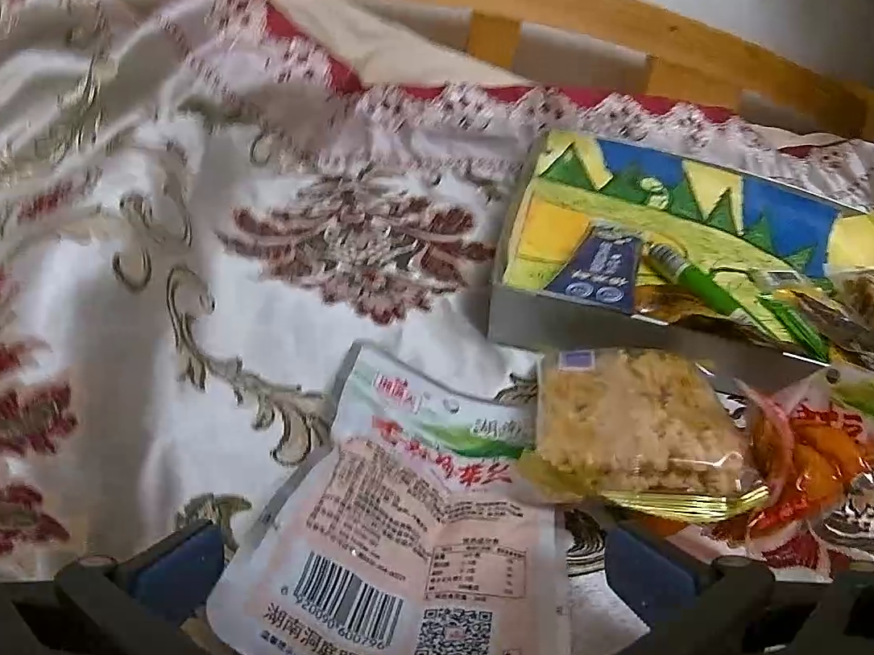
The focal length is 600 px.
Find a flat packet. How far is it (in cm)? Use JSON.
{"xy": [401, 538], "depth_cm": 18.0}
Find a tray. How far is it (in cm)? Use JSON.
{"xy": [717, 345], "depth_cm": 25.3}
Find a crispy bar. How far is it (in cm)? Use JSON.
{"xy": [632, 430], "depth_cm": 19.8}
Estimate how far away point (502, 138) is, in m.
0.447
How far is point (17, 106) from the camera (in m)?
0.281
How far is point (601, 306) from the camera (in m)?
0.263
